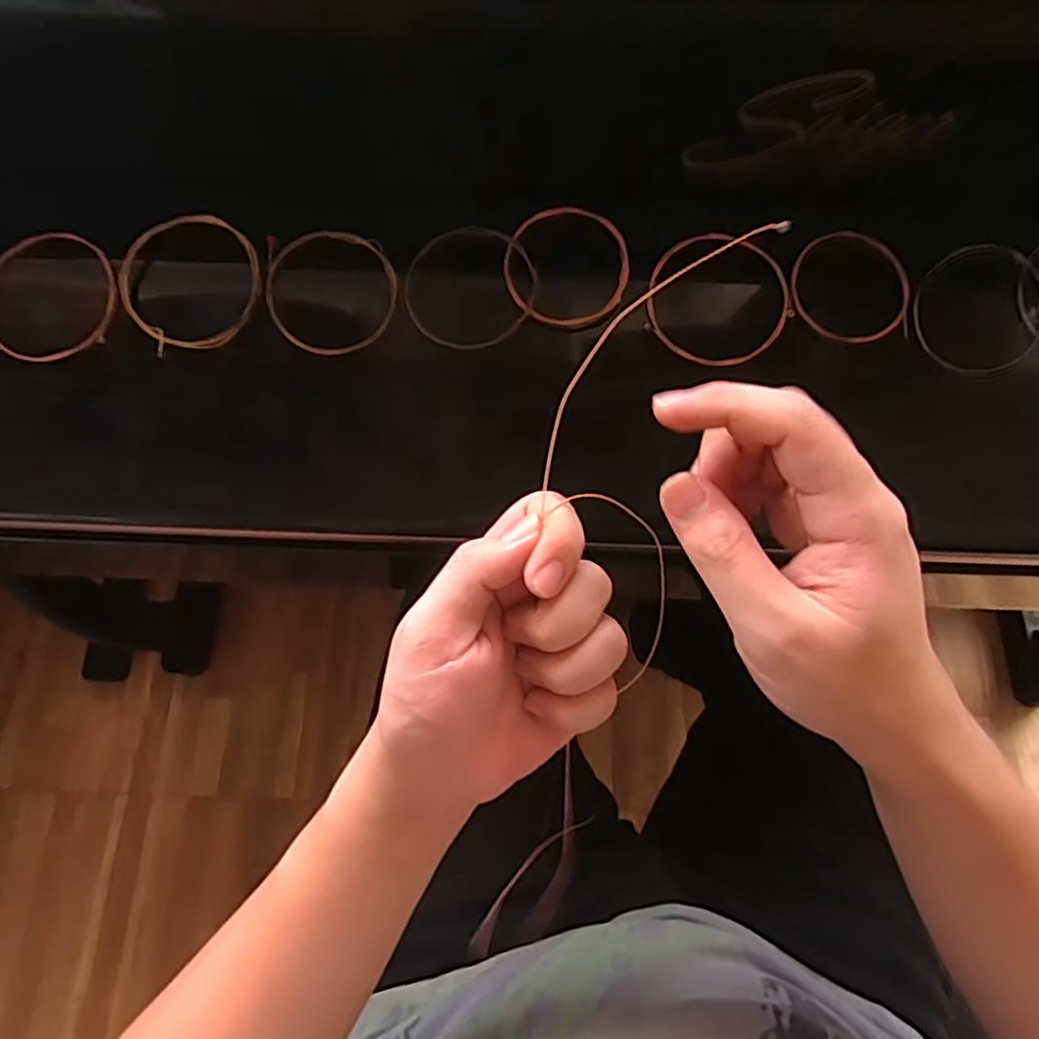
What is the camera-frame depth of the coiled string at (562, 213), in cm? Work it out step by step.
Edge pixels: (503, 270), (630, 270)
Actual span across the line of sight ≈ 6.8 cm
Span in pixels = 630 - 503 = 127 px
Focal length ≈ 650 px
Depth = focal length * actual span / span in pixels = 650 * 6.8 / 127 = 34.8 cm
